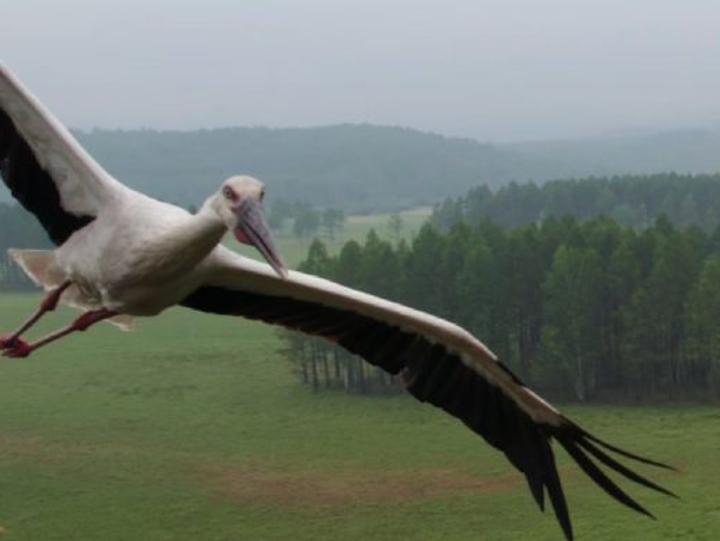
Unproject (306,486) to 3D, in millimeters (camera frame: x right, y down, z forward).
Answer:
(-2740, 11105, 60821)

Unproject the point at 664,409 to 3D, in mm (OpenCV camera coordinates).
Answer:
(18575, 8474, 72133)

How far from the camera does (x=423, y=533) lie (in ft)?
170

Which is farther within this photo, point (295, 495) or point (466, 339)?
point (295, 495)

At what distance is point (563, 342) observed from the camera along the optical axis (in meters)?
75.6

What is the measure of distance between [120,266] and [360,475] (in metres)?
51.0

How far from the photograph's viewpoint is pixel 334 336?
15.4 m

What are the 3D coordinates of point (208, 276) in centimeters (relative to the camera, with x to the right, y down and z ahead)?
(-168, 6, 1311)

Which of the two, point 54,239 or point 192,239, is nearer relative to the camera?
point 192,239

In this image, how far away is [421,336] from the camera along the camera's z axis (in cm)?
1508

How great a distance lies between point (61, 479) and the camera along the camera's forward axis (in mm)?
63454

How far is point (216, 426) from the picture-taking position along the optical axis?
249 feet

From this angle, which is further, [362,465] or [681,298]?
[681,298]

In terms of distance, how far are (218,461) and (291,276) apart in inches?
2188

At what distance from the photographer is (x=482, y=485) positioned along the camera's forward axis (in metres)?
58.3

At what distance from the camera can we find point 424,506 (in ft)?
185

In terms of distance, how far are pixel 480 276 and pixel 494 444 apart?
63789 millimetres

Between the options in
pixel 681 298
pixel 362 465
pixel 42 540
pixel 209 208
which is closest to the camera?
pixel 209 208

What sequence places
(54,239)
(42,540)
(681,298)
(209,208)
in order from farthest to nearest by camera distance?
(681,298), (42,540), (54,239), (209,208)

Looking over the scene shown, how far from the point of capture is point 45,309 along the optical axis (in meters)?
13.6

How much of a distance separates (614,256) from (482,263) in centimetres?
880

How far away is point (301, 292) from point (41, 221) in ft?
10.5

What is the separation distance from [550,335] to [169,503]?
2822 cm
